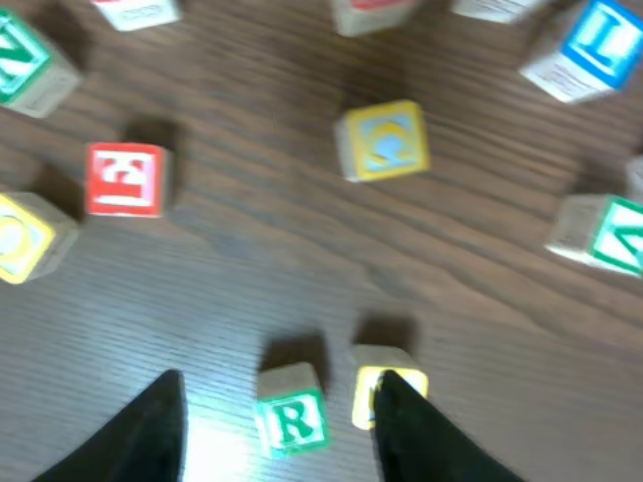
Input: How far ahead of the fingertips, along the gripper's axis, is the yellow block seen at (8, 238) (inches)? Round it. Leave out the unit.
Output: 4
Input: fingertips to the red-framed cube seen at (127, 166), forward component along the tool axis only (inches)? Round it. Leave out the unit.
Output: 4
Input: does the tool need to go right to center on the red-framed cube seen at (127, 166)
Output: No.
